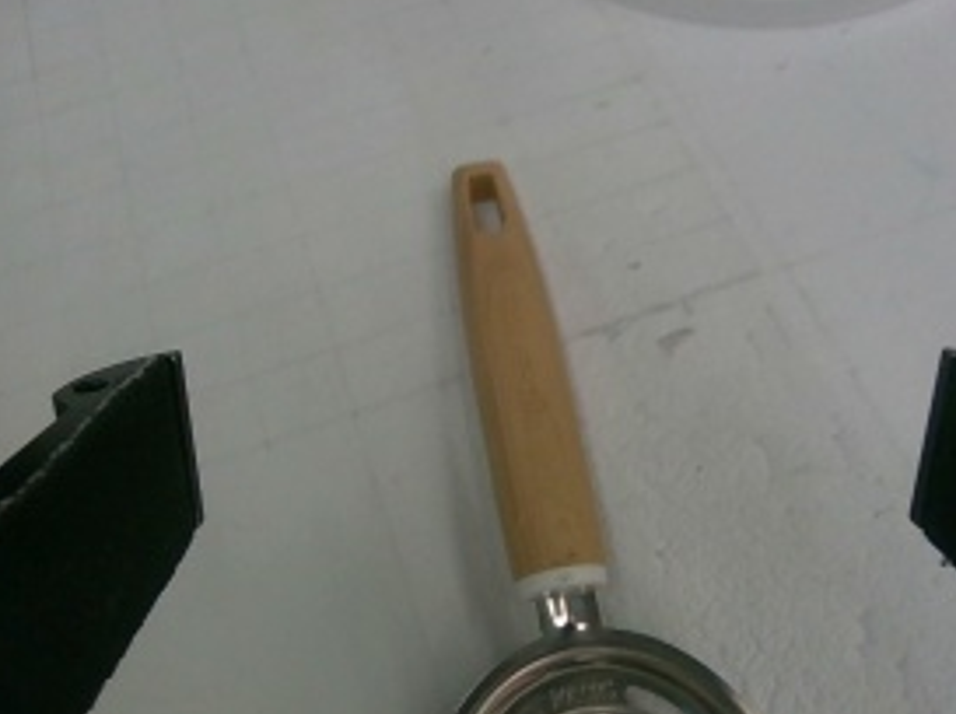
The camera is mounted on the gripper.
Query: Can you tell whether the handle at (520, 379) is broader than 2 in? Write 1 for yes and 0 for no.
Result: 0
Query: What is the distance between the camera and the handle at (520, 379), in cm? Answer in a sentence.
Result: The handle at (520, 379) is at a depth of 18.4 cm.
